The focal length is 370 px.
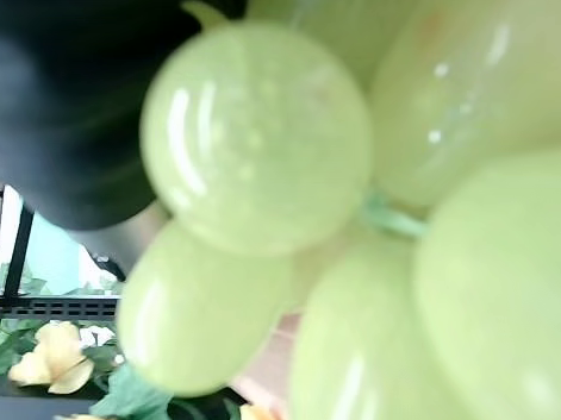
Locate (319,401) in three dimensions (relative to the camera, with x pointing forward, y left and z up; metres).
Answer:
(0.055, -0.006, -0.028)

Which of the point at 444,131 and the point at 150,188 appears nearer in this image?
the point at 444,131

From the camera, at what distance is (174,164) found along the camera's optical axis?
0.176 feet

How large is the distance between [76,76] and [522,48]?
5.9 centimetres

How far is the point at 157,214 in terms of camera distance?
0.267ft

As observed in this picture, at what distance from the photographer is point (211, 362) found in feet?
0.232

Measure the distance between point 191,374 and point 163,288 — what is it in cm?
1.8

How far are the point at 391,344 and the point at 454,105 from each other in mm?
33

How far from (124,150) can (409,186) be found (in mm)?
48

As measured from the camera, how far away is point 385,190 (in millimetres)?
62

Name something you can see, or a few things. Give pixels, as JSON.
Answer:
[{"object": "grapes", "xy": [388, 199]}]

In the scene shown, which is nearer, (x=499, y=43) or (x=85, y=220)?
(x=499, y=43)

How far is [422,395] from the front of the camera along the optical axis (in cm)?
5.0

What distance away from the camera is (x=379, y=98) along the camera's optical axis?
0.060m

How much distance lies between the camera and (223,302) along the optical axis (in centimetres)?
6.8

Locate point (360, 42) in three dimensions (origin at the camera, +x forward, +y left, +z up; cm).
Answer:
(6.2, -1.3, 2.8)

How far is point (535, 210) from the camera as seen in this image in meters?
0.047
